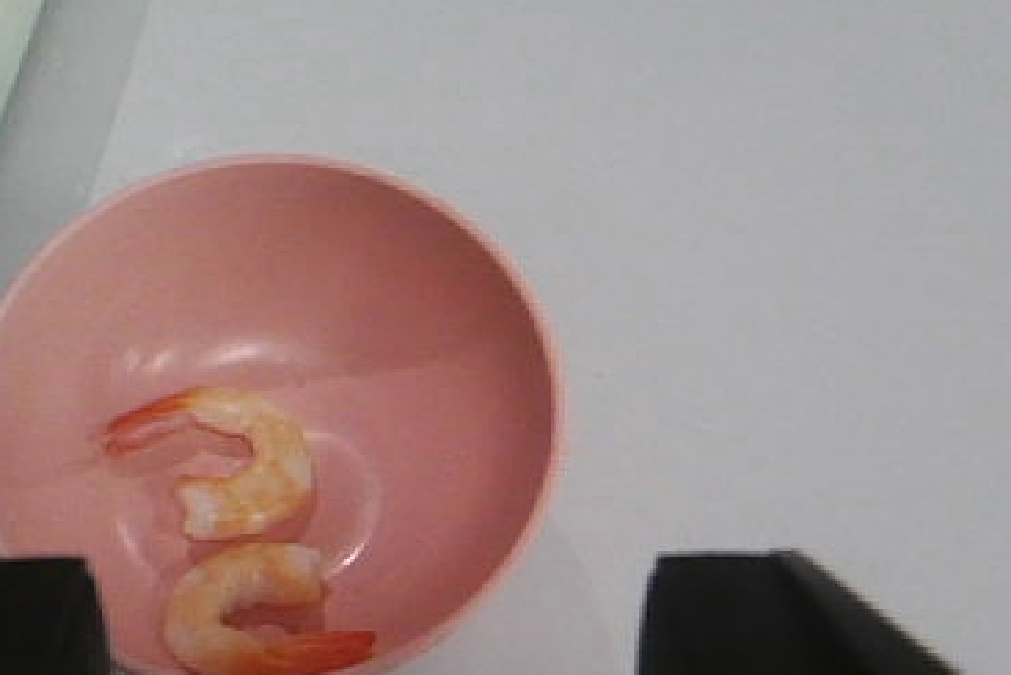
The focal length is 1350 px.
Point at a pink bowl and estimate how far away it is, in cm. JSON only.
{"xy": [309, 282], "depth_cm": 35.4}
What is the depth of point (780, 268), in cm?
39.4
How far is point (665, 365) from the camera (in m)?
0.38
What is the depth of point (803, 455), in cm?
36.3
